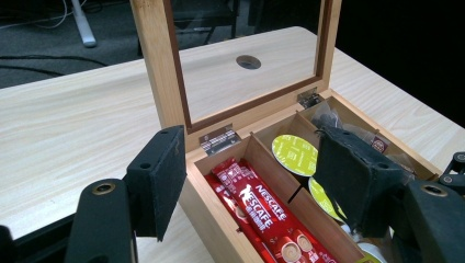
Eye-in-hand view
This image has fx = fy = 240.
Input: distance from camera to the silver hinge seen at (222,138)? In centimetres, please. Answer in JSON.
Output: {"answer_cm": 22.9}
Input: how wide the silver hinge seen at (222,138) is? In centimetres, please. Answer in JSON.
Output: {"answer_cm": 2.0}
